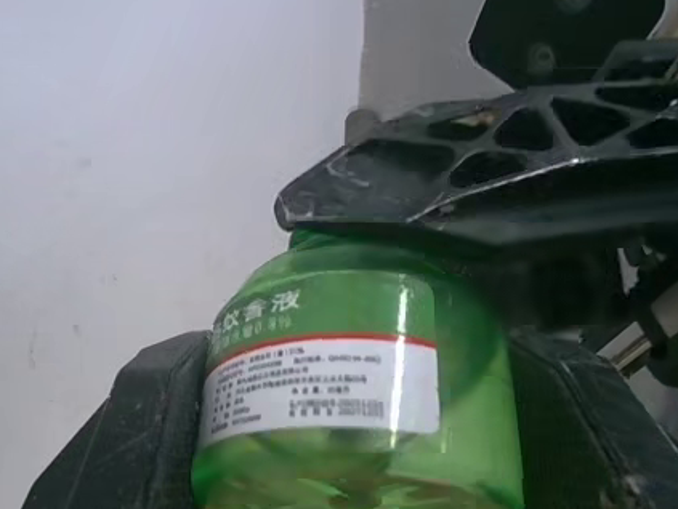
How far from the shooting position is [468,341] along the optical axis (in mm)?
77

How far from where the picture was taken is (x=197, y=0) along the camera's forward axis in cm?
38.1

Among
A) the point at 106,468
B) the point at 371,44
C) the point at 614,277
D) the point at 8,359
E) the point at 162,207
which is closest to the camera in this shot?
the point at 106,468

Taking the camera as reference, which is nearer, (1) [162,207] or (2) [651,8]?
(2) [651,8]

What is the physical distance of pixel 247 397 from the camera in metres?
0.071

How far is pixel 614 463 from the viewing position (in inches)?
2.48

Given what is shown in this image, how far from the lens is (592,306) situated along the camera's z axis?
0.414 feet

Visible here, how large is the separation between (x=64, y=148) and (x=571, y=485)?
26.8cm

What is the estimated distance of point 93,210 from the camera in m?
0.301

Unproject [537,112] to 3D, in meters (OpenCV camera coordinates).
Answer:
(0.027, -0.020, 0.091)

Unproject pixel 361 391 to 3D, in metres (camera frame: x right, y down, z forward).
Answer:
(0.002, 0.015, 0.068)

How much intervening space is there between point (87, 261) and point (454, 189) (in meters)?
0.254

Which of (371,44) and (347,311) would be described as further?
(371,44)

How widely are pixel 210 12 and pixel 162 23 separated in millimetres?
58

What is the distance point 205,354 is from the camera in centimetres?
8.4

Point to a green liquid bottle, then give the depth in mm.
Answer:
[345,413], 67 mm

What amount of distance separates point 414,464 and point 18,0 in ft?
0.851

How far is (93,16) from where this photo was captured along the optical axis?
29.2cm
